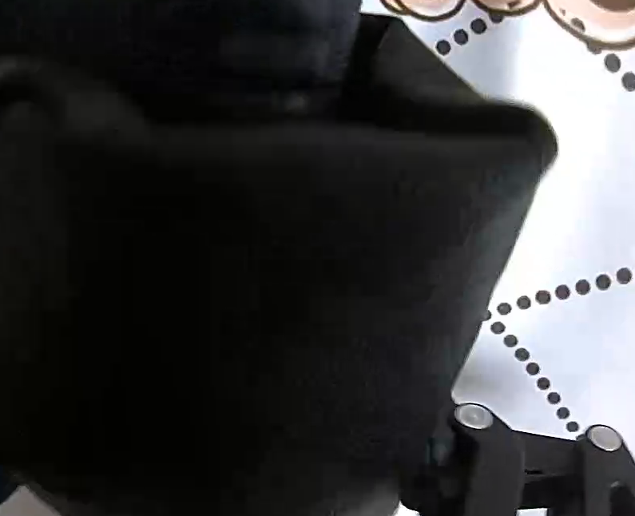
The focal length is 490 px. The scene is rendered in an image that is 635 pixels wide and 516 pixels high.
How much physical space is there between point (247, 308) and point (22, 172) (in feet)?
0.12

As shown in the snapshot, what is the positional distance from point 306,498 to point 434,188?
2.24 inches

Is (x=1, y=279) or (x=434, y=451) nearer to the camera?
(x=1, y=279)

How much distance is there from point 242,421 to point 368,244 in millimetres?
32

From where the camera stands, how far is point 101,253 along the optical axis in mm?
60

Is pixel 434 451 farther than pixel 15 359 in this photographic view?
Yes

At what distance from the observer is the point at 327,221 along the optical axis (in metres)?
0.07

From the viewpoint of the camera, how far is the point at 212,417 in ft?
0.23

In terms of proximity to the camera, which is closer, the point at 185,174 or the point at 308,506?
the point at 185,174

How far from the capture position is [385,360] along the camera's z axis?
7.5 cm

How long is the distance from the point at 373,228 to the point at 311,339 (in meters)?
0.02

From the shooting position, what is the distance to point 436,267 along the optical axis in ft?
0.24

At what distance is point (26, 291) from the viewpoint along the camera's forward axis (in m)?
0.06

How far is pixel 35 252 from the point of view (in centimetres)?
6.0

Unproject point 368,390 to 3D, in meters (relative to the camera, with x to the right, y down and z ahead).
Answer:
(0.009, 0.021, 0.077)

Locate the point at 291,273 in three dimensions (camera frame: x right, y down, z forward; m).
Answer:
(-0.003, 0.002, 0.066)

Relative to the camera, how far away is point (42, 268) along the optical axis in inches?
2.37

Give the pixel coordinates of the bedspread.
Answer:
(595, 45)
